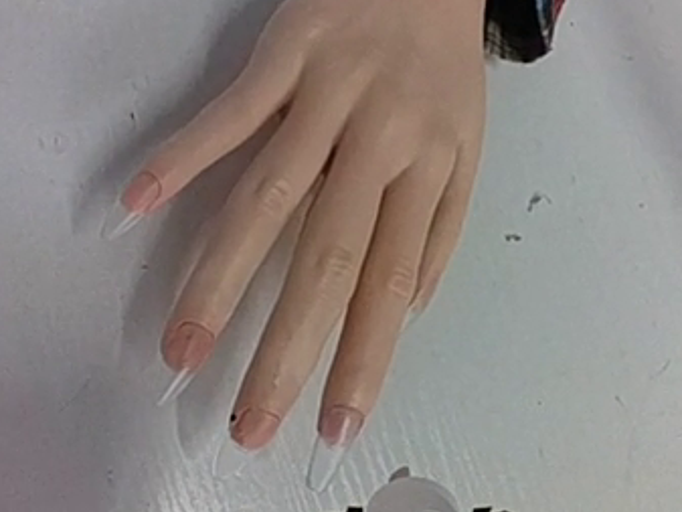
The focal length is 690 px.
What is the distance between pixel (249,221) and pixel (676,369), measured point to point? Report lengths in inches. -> My estimate is 8.4 inches.
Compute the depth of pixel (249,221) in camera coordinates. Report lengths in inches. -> Somewhere near 6.7 inches.
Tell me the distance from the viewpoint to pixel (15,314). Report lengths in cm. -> I'd say 17.1 centimetres.
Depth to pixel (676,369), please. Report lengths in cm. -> Estimated at 28.2 centimetres.
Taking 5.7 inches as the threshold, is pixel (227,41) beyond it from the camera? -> Yes
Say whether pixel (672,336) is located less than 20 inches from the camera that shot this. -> Yes
